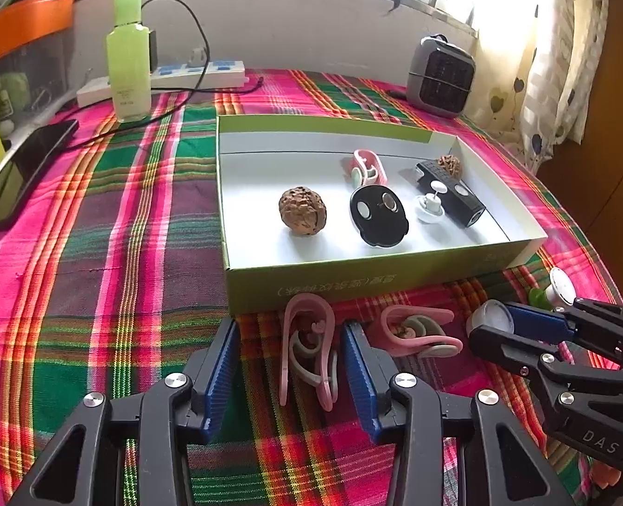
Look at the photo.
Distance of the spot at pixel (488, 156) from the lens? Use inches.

The camera is 13.8 inches from the spot at pixel (488, 156).

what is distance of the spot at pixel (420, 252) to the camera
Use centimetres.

Looks like 12.7 centimetres.

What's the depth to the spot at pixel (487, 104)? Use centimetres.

Looks like 57.4 centimetres.

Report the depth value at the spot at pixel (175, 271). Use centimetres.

The spot at pixel (175, 271) sits about 13.9 centimetres away.

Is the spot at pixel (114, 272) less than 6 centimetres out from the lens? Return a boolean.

false

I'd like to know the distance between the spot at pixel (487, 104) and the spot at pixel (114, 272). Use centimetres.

~83.3 centimetres

